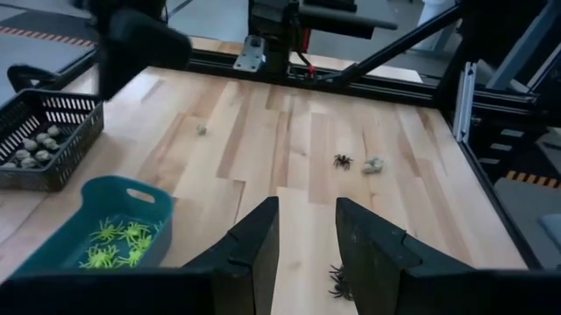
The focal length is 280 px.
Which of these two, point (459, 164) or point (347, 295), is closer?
point (347, 295)

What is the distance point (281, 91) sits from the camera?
576 millimetres

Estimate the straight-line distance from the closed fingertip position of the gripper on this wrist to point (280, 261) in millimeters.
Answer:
225

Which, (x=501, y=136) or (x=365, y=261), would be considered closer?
(x=365, y=261)

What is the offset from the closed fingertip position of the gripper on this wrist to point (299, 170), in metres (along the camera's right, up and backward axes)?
(0.014, 0.004, -0.311)

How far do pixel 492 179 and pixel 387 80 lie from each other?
14.48 inches

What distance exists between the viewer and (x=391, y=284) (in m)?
0.063

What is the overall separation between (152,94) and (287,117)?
25.0cm

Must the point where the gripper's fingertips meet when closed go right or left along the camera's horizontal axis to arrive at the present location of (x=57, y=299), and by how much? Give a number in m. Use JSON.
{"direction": "left", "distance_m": 0.039}

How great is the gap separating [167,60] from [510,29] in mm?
561

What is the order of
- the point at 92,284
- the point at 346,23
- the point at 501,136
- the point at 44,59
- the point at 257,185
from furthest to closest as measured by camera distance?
the point at 44,59
the point at 346,23
the point at 501,136
the point at 257,185
the point at 92,284

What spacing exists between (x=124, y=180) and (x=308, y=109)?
345 millimetres

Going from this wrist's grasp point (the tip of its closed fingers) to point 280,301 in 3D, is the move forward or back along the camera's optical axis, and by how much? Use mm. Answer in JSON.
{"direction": "forward", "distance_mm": 173}

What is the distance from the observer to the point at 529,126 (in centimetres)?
59.4

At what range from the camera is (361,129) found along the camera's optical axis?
20.21 inches

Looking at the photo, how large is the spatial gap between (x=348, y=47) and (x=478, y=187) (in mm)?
928

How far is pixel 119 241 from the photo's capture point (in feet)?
0.982

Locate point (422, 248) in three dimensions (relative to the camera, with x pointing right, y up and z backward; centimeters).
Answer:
(3.3, -2.1, -6.7)

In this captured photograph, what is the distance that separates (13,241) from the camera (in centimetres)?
29.5

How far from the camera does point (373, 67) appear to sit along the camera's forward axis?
551 mm

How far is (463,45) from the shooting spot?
0.510 metres

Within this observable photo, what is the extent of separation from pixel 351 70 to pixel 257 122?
0.227 metres

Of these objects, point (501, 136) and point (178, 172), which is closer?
point (178, 172)

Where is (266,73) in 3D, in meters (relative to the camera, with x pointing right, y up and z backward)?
(-0.035, 0.178, -0.587)

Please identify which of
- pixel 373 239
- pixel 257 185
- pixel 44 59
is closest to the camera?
pixel 373 239

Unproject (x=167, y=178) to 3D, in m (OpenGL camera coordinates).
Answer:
(-0.155, -0.024, -0.381)

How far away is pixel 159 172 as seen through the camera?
38.5 centimetres
